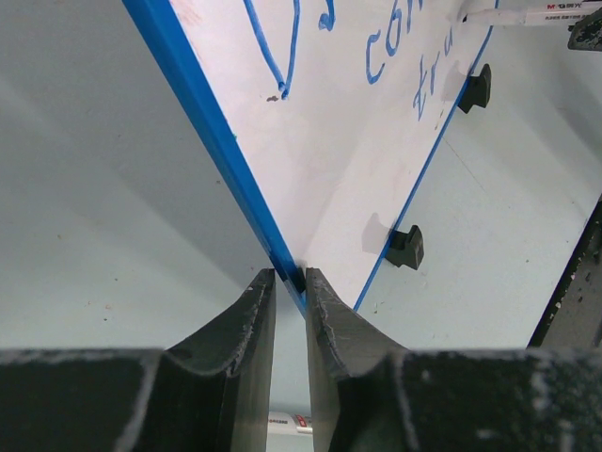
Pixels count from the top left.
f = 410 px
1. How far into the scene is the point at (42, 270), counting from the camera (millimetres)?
190 mm
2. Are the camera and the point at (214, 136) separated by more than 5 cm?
yep
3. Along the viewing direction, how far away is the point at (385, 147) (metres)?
0.188 m
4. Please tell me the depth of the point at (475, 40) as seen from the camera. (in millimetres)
295 mm
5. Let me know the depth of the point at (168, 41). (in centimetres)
7.2 cm
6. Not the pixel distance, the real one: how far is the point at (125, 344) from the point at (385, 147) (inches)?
6.2 in
